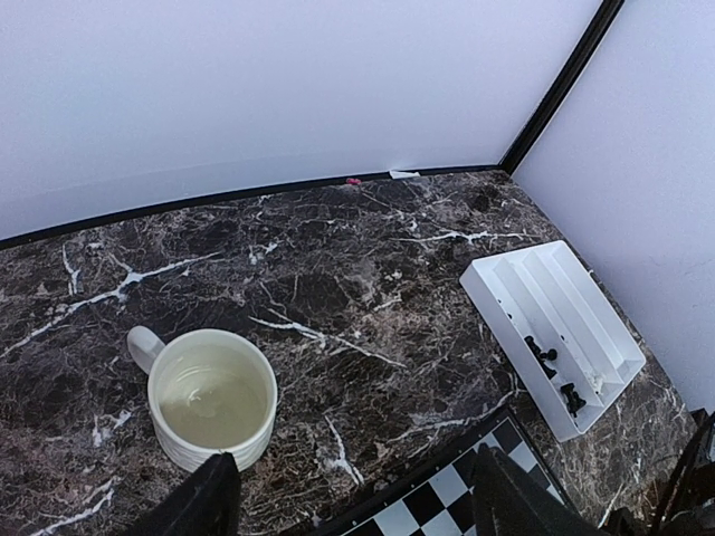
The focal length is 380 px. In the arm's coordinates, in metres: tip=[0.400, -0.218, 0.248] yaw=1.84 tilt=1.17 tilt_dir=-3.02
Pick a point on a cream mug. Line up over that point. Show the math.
Cream mug: at (212, 390)
Going straight down, the gripper lands at: (261, 521)
Error right in the picture ~ -0.053 m
Error up in the picture ~ 0.102 m
Picture right, in the arm's axes = (cos(yaw), sin(yaw)) = (cos(1.84), sin(1.84)) = (-0.266, 0.964)
Picture up, in the arm's axes = (-sin(yaw), cos(yaw)) = (-0.964, -0.266)
Move = error right * picture right + error up * picture up = -0.053 * (-0.266, 0.964) + 0.102 * (-0.964, -0.266) = (-0.084, -0.078) m
Goal = tip + move = (0.400, -0.218) + (-0.084, -0.078) = (0.316, -0.296) m
Distance to move = sqrt((-0.084)**2 + (-0.078)**2) = 0.115 m
Already lined up (within 0.02 m)? 0.115 >= 0.02, so no
